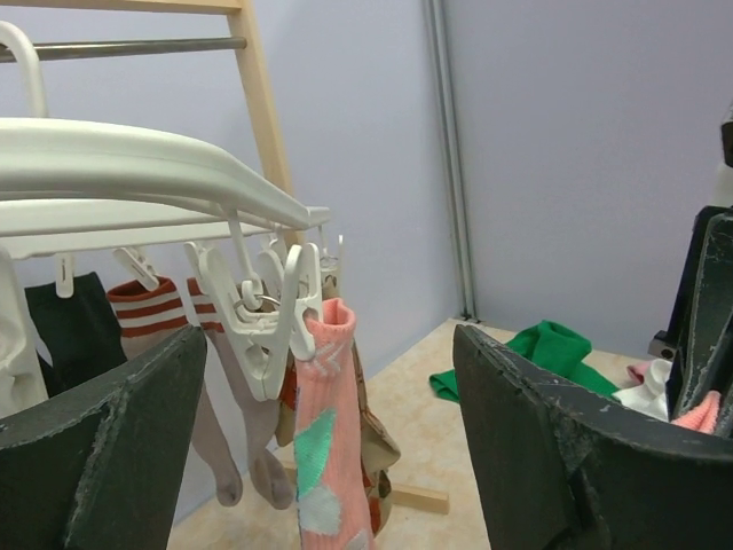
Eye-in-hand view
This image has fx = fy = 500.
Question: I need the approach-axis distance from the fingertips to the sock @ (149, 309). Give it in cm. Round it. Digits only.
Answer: 21

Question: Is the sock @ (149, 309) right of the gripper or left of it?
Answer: left

